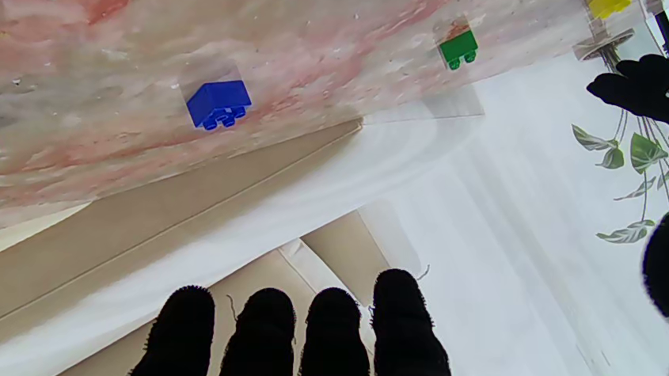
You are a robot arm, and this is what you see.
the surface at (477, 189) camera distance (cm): 69.5
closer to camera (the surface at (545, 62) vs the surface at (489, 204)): surface at (489, 204)
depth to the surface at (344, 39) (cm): 31.4
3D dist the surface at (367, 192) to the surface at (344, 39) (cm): 31.9
